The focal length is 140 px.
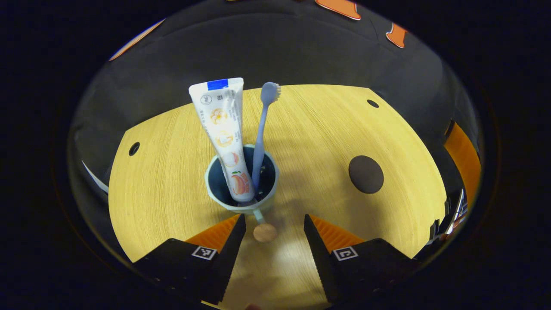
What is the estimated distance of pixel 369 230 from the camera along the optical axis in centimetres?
19.0

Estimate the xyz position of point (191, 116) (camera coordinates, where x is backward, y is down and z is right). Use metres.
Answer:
(-0.338, -0.141, -0.247)

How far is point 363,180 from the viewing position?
0.818 feet

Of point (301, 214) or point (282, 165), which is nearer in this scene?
point (301, 214)

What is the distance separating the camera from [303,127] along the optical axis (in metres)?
0.320

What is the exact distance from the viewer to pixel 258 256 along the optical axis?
0.172 m

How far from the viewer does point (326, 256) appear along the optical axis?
0.067 m

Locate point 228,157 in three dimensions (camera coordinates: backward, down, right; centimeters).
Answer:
(-13.0, -0.1, -4.5)

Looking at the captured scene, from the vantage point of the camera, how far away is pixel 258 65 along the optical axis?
1.001 ft

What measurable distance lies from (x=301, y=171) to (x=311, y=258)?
0.619 ft

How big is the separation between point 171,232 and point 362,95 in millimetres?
801

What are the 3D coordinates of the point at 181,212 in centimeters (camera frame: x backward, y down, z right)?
(-20.1, 11.7, -17.8)

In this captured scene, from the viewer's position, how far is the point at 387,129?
34.6 centimetres

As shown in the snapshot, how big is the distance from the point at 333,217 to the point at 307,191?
0.249ft

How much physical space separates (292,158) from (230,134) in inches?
6.69

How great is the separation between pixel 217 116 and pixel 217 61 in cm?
29.9

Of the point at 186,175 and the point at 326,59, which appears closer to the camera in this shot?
the point at 186,175

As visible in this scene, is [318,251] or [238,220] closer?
[318,251]

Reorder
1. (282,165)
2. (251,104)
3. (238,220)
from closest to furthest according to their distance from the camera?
(238,220) → (282,165) → (251,104)

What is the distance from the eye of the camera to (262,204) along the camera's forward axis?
133mm

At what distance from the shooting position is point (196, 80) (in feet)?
0.943

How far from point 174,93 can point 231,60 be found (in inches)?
8.23

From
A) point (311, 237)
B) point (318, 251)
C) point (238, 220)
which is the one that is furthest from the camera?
point (238, 220)
